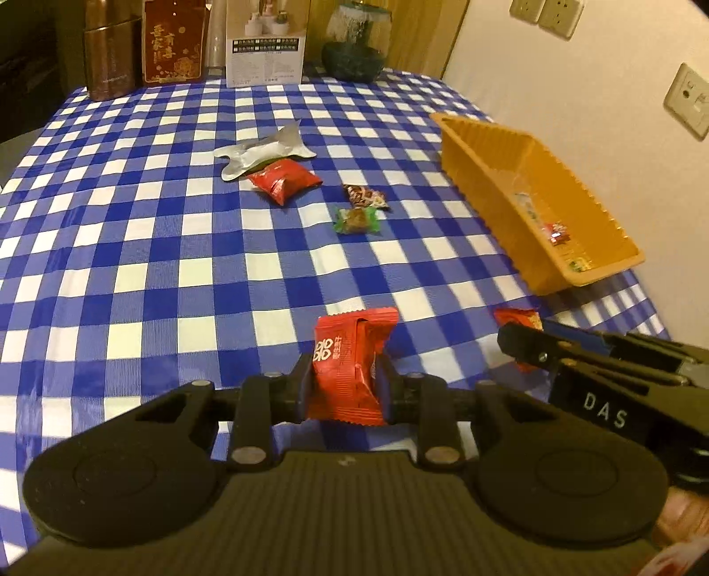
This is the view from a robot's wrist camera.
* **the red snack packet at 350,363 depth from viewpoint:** 137 millimetres
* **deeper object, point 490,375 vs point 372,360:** point 490,375
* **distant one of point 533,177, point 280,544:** point 533,177
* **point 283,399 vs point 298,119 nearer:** point 283,399
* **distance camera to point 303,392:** 109 millimetres
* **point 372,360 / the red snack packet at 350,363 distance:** 13 millimetres
